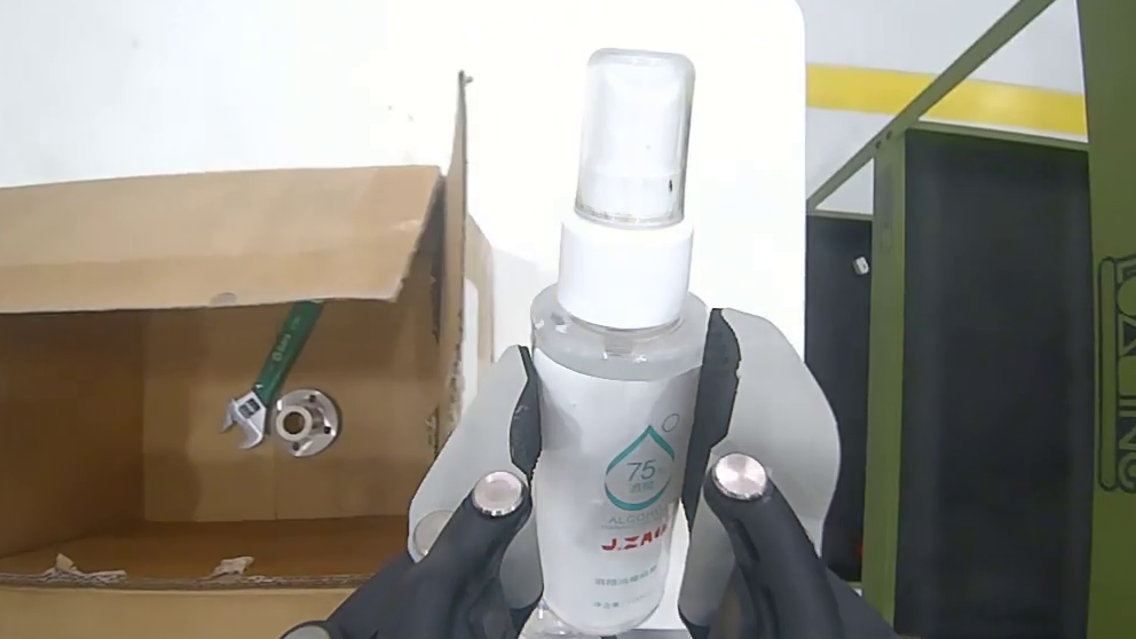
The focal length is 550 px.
Q: Could a parallel gripper set to 0.024 m close around the round metal fitting?
[A] No [B] Yes
A: A
Q: What distance separates the green metal rack from the camera?
[A] 0.57 m [B] 0.34 m [C] 0.21 m
A: B
